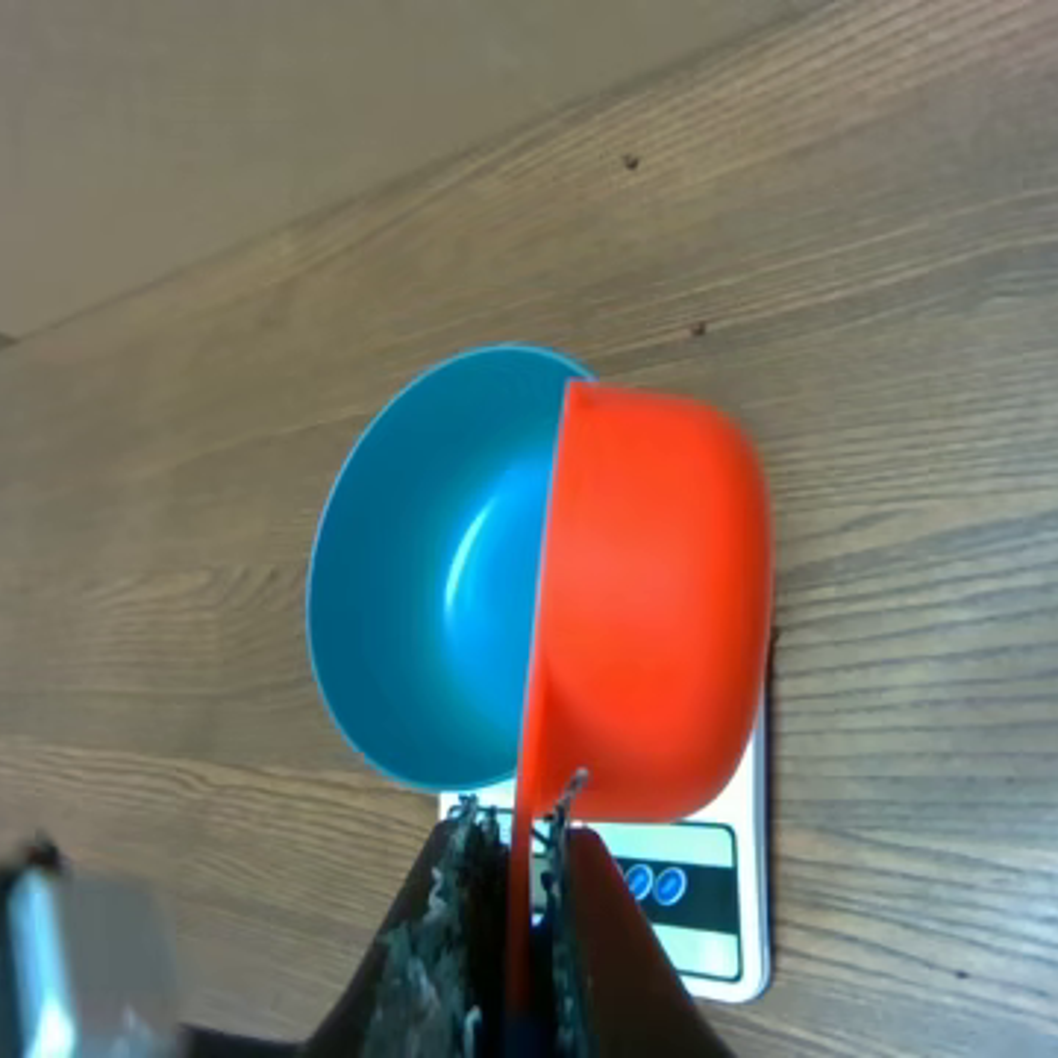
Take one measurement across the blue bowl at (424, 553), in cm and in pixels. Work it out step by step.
Physical size: about 16.4 cm
Edge pixels: (392, 776), (472, 351)
Size in pixels = sqrt((472 - 392)^2 + (776 - 351)^2) = 432 px
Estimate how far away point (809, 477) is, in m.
0.388
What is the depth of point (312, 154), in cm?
60.0
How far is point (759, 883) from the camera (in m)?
0.342
